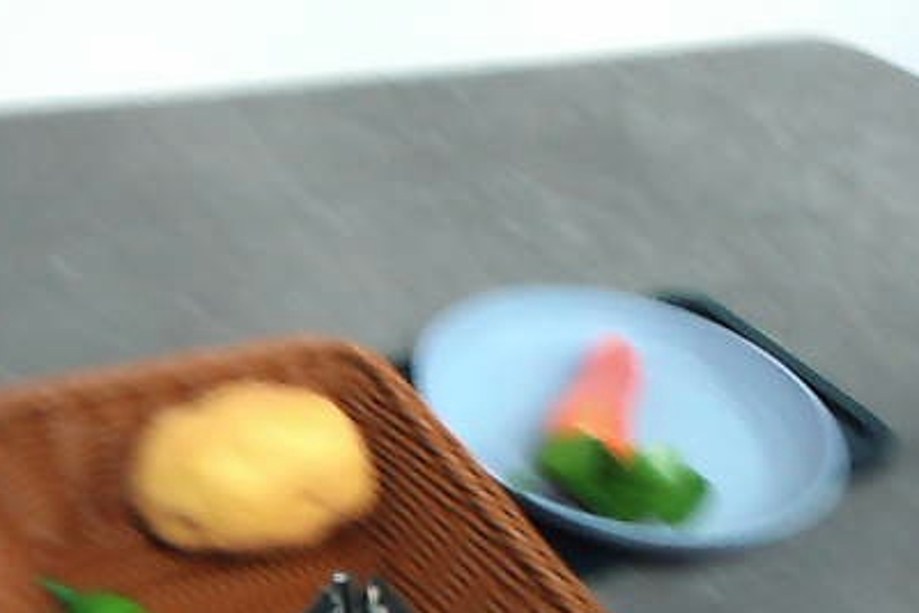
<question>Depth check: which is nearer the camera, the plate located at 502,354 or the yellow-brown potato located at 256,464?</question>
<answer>Closer: the yellow-brown potato</answer>
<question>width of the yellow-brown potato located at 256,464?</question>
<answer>Looks like 0.093 m.</answer>
